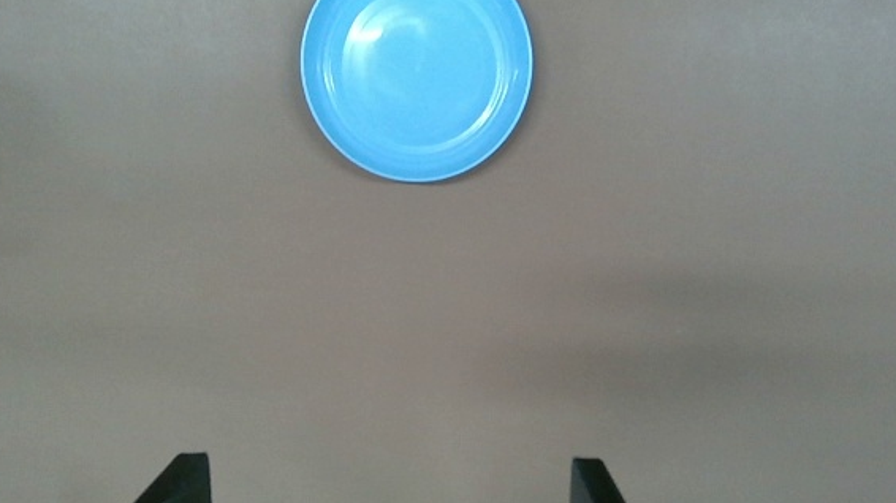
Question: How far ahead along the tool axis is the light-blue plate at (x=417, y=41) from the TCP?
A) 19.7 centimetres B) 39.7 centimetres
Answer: B) 39.7 centimetres

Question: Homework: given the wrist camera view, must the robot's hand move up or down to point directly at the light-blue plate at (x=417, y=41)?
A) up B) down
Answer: A) up

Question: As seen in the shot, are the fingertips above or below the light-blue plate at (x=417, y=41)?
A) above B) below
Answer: B) below

